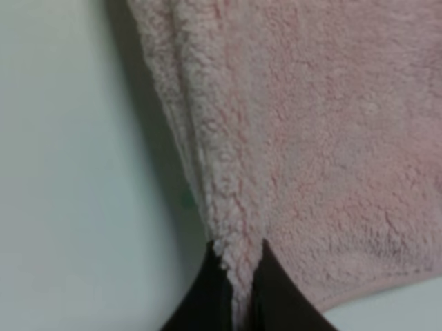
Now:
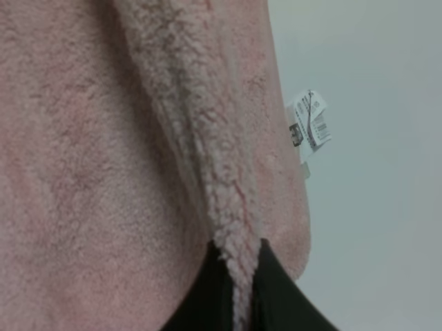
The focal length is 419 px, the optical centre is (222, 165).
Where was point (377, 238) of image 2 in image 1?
out of view
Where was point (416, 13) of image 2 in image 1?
out of view
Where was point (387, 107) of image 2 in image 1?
out of view
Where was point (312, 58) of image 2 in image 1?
out of view
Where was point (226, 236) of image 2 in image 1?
moved
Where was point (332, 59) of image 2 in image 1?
out of view
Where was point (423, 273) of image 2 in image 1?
out of view
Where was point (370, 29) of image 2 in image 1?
out of view
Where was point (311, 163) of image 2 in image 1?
out of view
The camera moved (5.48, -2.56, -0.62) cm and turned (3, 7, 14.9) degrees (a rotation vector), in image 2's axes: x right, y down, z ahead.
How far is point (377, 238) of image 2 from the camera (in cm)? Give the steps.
Match in image 1: out of view, so can't triangulate
Estimated depth ≈ 22.9 cm
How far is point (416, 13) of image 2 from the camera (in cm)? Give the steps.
Match in image 1: out of view, so can't triangulate
Estimated depth ≈ 24.4 cm
